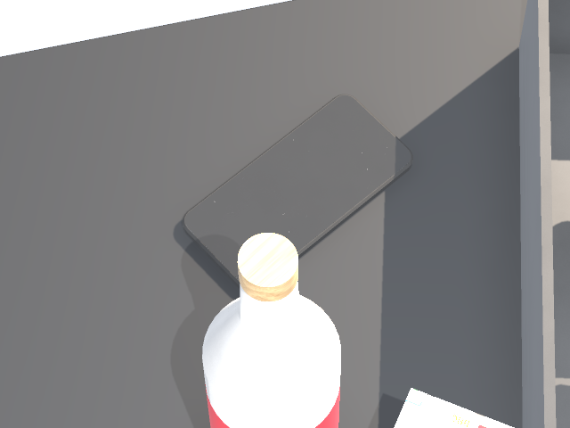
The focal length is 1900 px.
Input: The bottle at pixel 272,348 — depth?
Output: Roughly 0.99 meters.
Input: Range to the phone at pixel 301,184?
Output: Roughly 1.29 meters.
Input: Is pixel 504,218 nearer than 2 meters to the camera or not?
Output: Yes.
Input: Let me know the depth of pixel 256,201.
Output: Roughly 1.28 meters.
Input: Is the separation between pixel 544,129 and the camera under 0.9 meters?
Output: No.
Input: Determine the distance from pixel 544,129 to the bottle at pixel 272,348.
Output: Roughly 0.28 meters.
Input: From the camera, how far is pixel 177,413?
Output: Roughly 1.22 meters.
